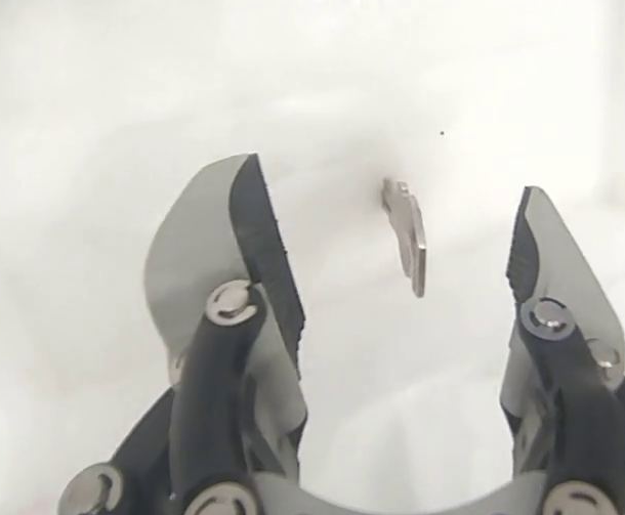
Query: Please tell me the depth of the point at (340, 89) as seen from the camera.
Result: Approximately 14.6 centimeters
Query: Depth of the point at (468, 192) from the viewer?
Result: Approximately 17.8 centimeters
Query: Determine whether the point at (136, 184) is positioned at a distance of less than 9 centimeters from the camera. Answer yes or no.
Result: No
Query: Which one is closer to the lens, the point at (112, 440) or the point at (618, 346), in this image?
Result: The point at (618, 346)
Query: Calculate the distance from the point at (468, 192) to the point at (112, 440).
Result: Approximately 14.7 centimeters
Query: Could you estimate how far the point at (461, 452) is from the camera?
Result: Approximately 27.8 centimeters
